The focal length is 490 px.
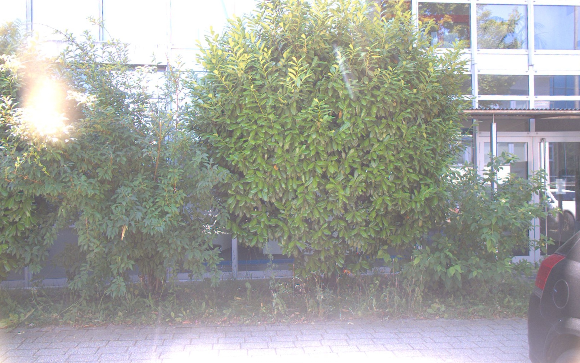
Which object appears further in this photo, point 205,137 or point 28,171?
point 205,137

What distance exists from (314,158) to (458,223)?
222 cm

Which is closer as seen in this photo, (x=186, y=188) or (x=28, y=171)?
(x=28, y=171)

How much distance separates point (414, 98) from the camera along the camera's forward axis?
517 centimetres

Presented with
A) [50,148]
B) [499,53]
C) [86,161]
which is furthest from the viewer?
[499,53]

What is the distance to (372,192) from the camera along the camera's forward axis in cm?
540

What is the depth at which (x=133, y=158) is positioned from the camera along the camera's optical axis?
496cm

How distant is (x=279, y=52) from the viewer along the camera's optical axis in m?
5.55

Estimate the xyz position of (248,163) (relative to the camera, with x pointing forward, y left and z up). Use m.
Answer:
(5.12, 0.48, 0.15)

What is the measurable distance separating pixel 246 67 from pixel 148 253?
7.10 ft

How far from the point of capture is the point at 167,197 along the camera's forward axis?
477 cm

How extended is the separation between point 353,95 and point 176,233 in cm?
226

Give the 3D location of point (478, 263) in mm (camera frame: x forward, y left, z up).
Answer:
(5546, -2092, -917)

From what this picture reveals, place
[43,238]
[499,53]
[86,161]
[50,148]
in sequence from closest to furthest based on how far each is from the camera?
1. [50,148]
2. [86,161]
3. [43,238]
4. [499,53]

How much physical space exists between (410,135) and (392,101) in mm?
399

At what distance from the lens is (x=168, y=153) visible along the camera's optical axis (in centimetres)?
473

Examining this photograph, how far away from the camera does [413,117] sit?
5.41 meters

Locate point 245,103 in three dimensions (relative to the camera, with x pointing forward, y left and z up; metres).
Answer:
(5.16, 0.52, 0.76)

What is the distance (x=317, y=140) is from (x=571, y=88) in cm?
926

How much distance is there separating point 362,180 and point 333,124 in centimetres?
65

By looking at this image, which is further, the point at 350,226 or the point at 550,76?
the point at 550,76

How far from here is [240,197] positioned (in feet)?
17.2

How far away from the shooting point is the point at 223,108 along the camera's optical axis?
5.26m
